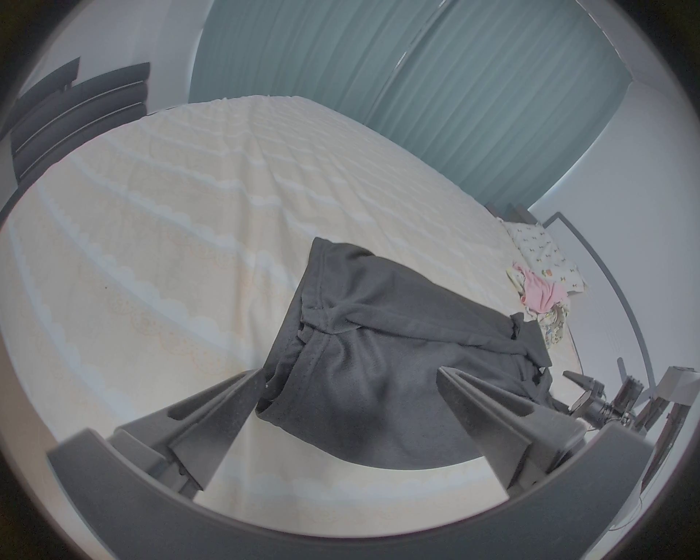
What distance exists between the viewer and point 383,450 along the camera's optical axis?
11.2 centimetres

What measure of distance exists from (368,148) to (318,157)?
33.8 cm

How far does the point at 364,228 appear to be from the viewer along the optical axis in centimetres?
26.7

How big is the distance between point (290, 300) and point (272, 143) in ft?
1.138

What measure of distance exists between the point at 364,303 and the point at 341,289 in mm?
24

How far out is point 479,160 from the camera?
1182 mm

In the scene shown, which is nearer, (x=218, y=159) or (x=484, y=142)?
(x=218, y=159)

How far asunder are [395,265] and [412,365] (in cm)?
11.3

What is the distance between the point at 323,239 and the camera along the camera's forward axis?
0.664ft

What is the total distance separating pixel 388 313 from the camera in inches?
6.83

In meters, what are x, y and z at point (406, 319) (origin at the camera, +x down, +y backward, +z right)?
(0.039, -0.182, 0.057)

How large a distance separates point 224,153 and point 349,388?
358 mm

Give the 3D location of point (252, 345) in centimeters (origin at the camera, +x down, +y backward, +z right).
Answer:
(4.7, -12.4, -7.0)

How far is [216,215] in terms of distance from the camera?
168mm

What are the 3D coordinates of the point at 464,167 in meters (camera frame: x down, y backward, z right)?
(-0.920, -1.260, 0.943)

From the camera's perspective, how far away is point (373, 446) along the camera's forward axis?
11.1cm

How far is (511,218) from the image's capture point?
1398mm

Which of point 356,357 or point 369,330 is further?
point 369,330

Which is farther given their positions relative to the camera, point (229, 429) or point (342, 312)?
point (342, 312)

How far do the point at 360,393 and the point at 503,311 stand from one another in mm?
405

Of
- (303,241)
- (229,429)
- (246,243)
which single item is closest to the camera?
(229,429)

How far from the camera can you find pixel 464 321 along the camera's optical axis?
247 mm

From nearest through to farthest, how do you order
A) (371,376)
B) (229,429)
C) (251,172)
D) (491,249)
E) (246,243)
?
(229,429), (371,376), (246,243), (251,172), (491,249)
